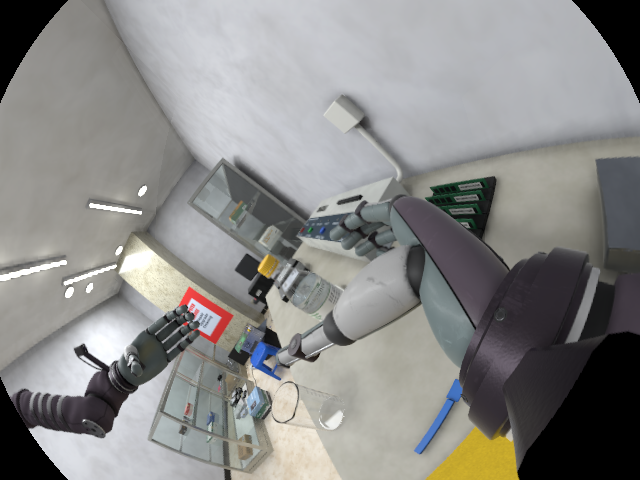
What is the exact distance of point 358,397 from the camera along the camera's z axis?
10.11 inches

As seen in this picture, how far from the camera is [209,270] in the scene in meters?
3.172

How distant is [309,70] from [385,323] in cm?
55.8

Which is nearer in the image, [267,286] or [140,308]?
[267,286]

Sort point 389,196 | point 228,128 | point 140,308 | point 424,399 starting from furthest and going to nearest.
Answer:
point 140,308, point 228,128, point 389,196, point 424,399

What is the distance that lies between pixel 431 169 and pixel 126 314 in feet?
14.028

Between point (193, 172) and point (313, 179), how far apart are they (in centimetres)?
298.7

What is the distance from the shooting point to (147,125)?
1.335m

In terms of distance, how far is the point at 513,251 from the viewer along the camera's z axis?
19.5cm

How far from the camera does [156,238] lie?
9.230 ft

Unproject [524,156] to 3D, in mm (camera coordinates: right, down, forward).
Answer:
(371, -152, 228)

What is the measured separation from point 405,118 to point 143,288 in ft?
11.759

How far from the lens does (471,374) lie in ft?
0.125

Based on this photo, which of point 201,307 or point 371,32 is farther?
point 201,307

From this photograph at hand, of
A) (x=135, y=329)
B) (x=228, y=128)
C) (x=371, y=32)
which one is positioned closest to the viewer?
(x=371, y=32)

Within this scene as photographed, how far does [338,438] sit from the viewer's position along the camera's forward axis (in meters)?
0.218

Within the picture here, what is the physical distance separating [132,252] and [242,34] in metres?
3.285

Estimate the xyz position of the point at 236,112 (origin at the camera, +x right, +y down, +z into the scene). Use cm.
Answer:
(-38.9, -59.4, 79.9)

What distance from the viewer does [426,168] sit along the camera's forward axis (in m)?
0.488

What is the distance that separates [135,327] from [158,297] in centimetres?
84.5

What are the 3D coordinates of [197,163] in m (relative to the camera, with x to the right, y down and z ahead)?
(-2.086, -1.303, 2.988)

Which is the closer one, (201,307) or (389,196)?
(389,196)

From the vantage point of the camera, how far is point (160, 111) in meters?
1.372
